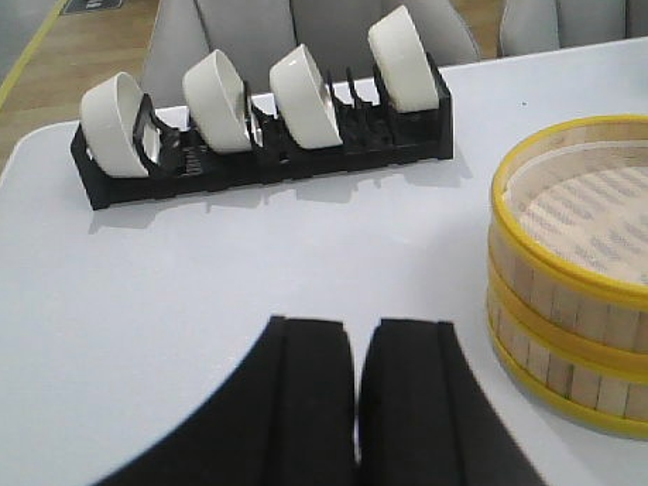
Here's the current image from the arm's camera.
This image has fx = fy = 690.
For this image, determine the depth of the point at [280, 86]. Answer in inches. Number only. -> 28.4
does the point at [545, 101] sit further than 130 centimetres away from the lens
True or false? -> false
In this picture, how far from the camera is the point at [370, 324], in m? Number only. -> 0.582
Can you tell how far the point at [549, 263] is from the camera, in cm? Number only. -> 43.0
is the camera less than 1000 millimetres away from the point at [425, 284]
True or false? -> true
